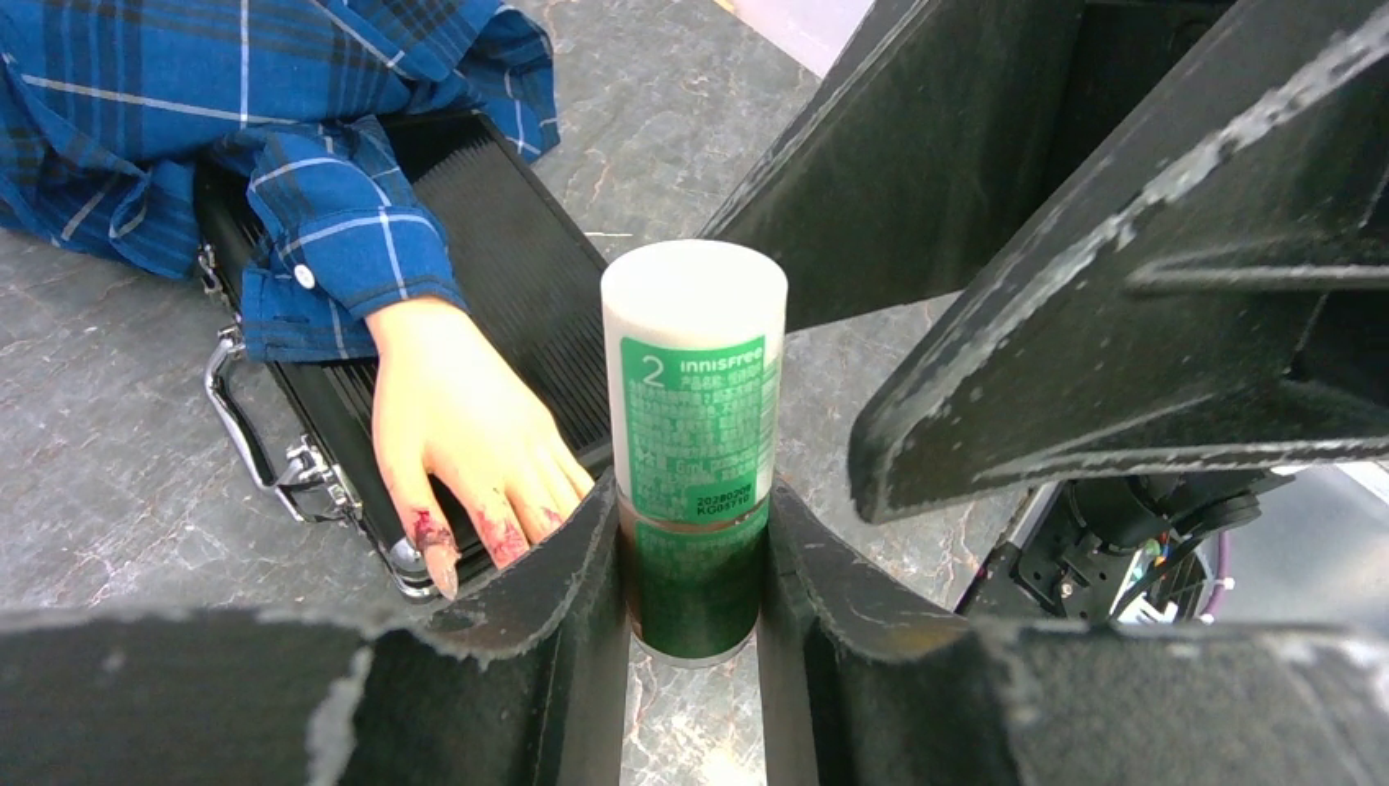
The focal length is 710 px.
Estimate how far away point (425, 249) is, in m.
0.36
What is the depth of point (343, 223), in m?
0.35
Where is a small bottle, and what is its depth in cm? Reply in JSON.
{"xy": [692, 290], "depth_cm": 8.3}
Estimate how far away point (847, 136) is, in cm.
10.7
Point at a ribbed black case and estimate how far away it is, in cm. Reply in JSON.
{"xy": [528, 262], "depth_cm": 45.2}
